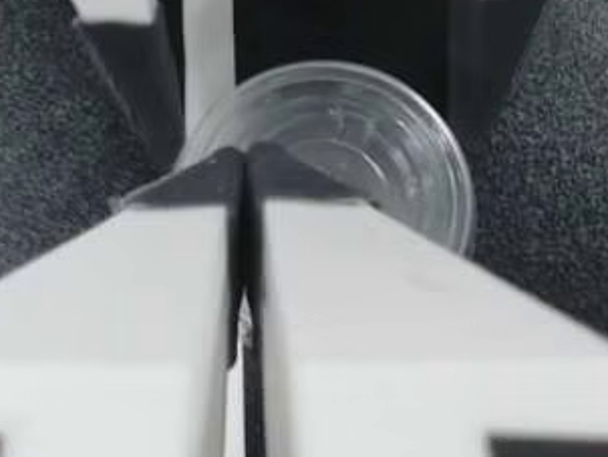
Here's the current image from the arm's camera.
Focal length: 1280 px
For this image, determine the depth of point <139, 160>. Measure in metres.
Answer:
0.219 m
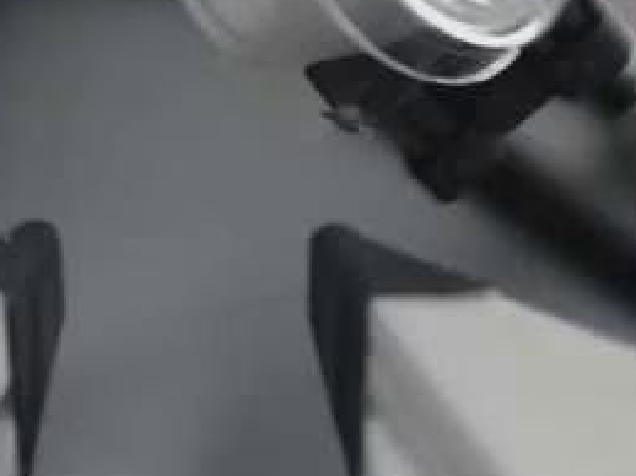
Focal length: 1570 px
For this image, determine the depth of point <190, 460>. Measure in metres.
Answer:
0.445 m
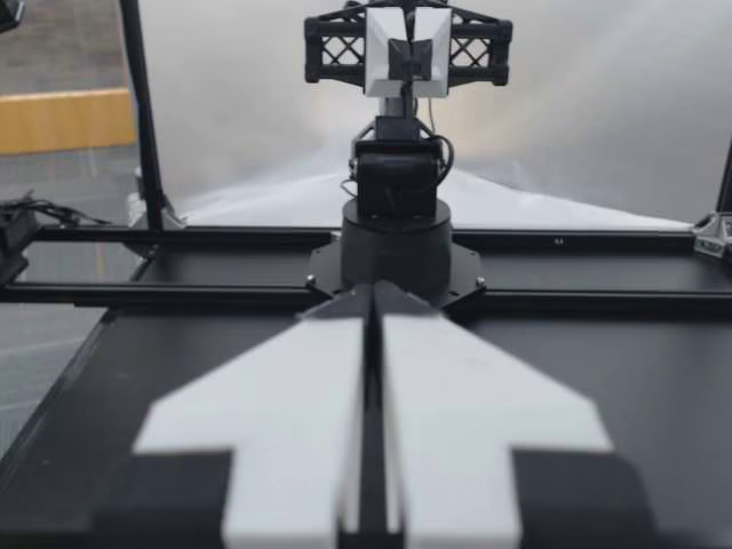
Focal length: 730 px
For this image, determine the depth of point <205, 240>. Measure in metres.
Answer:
0.782 m
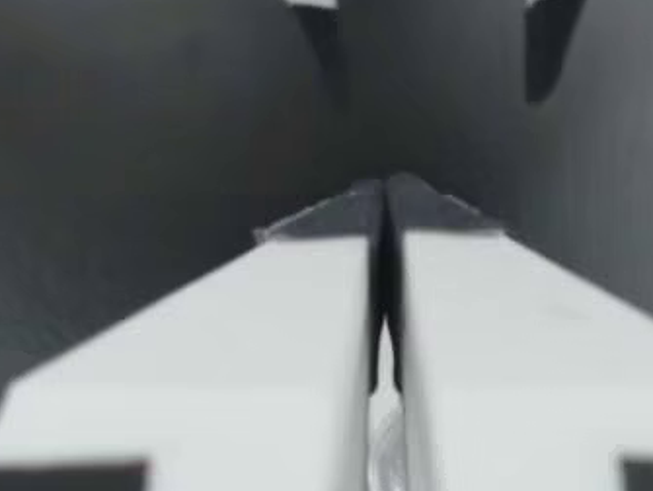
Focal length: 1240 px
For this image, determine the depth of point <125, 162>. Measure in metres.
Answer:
0.385 m
